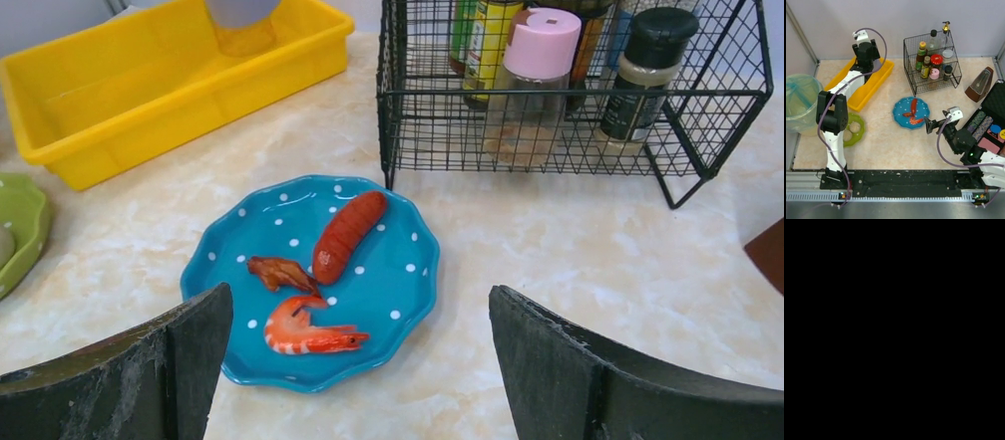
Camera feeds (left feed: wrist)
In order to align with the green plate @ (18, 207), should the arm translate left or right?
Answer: Left, I think.
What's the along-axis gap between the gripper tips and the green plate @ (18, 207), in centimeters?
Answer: Something like 21.1 cm.
